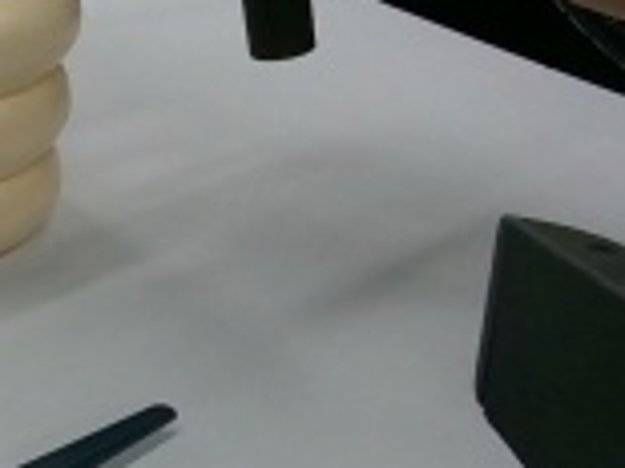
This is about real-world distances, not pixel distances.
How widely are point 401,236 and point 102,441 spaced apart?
18.9 centimetres

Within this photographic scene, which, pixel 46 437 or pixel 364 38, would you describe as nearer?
pixel 46 437

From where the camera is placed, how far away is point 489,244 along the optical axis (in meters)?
0.405

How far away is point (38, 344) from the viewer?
27.0 centimetres

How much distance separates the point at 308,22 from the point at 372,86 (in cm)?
23.4

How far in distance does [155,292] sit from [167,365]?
0.039m

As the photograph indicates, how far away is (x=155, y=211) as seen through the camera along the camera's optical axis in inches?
14.01

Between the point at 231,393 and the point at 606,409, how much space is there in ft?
0.643

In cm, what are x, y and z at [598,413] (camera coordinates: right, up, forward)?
(2.6, -1.7, 9.3)

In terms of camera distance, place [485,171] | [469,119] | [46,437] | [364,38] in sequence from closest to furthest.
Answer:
1. [46,437]
2. [485,171]
3. [469,119]
4. [364,38]

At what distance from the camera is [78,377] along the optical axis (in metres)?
0.263

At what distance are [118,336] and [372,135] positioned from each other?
0.749 ft

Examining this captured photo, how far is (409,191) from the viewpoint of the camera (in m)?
0.427

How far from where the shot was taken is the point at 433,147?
47.8 cm

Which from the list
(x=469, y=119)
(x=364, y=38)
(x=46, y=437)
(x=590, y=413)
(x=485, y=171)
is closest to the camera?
(x=590, y=413)

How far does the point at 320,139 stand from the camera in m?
0.452

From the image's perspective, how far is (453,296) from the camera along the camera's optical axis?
360 mm

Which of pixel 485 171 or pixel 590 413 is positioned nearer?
pixel 590 413

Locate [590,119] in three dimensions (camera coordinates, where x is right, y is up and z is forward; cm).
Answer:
(15.7, 6.8, 56.6)

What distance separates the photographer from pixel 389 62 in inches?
22.77

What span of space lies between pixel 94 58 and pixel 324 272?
0.210m

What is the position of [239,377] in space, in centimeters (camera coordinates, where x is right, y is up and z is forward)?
(-2.4, -4.6, 28.5)
